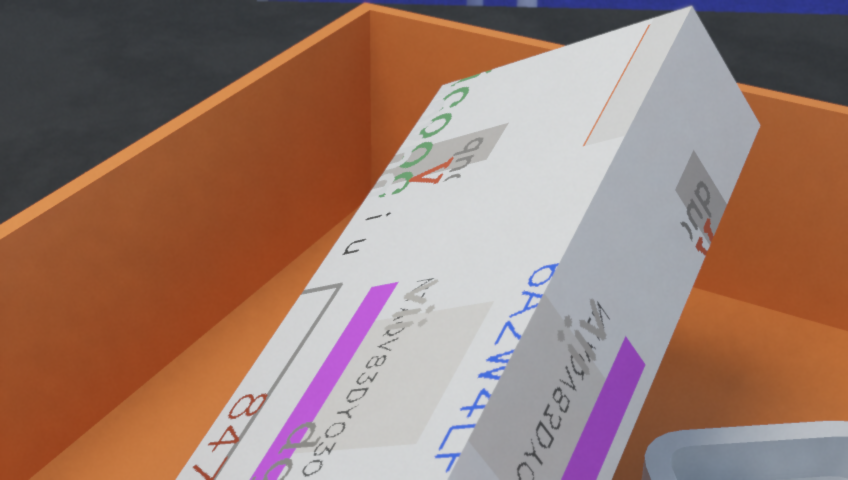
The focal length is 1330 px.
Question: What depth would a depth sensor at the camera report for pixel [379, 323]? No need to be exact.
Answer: About 30 centimetres

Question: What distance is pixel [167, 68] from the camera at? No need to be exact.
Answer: About 59 centimetres

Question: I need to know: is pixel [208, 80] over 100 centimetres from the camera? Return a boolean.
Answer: False

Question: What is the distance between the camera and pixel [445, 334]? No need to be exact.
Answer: About 28 centimetres

